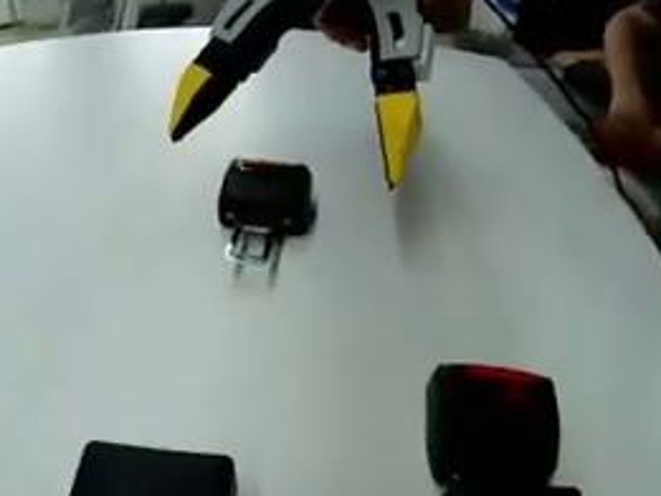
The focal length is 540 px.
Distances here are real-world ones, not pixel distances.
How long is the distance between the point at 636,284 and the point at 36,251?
1.188 feet

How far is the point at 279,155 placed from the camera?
1.205 ft

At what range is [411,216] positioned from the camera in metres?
0.321

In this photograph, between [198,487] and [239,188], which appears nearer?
[198,487]

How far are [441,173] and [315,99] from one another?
0.145 meters

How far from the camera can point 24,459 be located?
0.536 feet

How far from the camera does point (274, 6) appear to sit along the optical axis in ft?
0.976

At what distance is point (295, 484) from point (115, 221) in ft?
0.617

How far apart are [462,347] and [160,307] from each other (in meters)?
0.140

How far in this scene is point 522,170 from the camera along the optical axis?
0.401m

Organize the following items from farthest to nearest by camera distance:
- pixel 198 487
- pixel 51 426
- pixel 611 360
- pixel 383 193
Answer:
pixel 383 193, pixel 611 360, pixel 51 426, pixel 198 487

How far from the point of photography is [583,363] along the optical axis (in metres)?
0.244

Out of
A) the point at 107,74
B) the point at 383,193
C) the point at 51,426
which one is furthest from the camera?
the point at 107,74

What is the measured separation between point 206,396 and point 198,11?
2275 mm

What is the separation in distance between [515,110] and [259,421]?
1.456ft

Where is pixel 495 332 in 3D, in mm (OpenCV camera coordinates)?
(81, 37, 251)

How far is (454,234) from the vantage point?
313 mm

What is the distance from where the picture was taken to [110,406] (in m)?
0.189

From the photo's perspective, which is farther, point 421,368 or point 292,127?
point 292,127

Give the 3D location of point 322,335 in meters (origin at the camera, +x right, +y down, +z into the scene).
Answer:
(-0.003, 0.038, 0.235)

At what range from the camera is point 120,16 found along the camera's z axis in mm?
1814

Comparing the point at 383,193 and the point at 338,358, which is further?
the point at 383,193

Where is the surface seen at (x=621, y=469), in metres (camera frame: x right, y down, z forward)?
(0.134, 0.085, 0.197)
